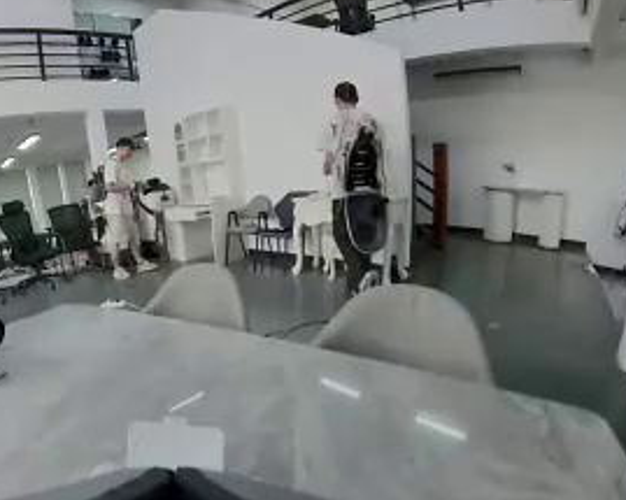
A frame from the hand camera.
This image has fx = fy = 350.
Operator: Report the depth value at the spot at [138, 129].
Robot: Approximately 228.1 in.
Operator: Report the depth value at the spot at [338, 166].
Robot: Approximately 116.6 in.
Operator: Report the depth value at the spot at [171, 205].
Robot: Approximately 167.5 in.
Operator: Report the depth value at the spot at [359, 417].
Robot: Approximately 17.5 in.
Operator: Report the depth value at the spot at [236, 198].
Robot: Approximately 177.0 in.
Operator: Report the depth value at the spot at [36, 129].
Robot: Approximately 164.7 in.
